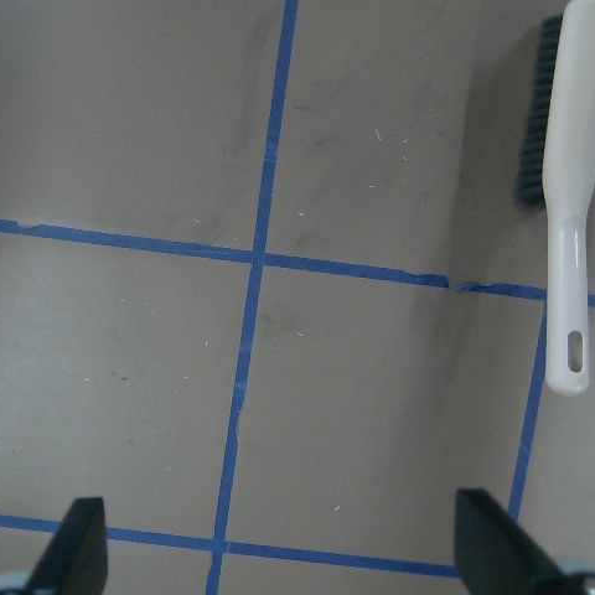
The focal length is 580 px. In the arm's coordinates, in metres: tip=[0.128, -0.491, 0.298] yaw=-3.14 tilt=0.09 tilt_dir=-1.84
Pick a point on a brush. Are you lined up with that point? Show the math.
Brush: at (565, 130)
Spot straight below the gripper: (242, 366)
Gap right in the picture ≈ 0.224 m
Gap up in the picture ≈ 0.166 m
Picture right, in the arm's axes = (cos(yaw), sin(yaw)) = (cos(-3.14), sin(-3.14)) = (-1.000, -0.002)
Picture up, in the arm's axes = (-sin(yaw), cos(yaw)) = (0.002, -1.000)
Move = gap right × picture right + gap up × picture up = 0.224 × (-1.000, -0.002) + 0.166 × (0.002, -1.000) = (-0.224, -0.166) m
Goal = tip + move = (0.128, -0.491) + (-0.224, -0.166) = (-0.096, -0.657) m
Length of the move = √((-0.224)² + (-0.166)²) = 0.279 m
Lined up (within 0.02 m)? 0.279 ≥ 0.02, so no
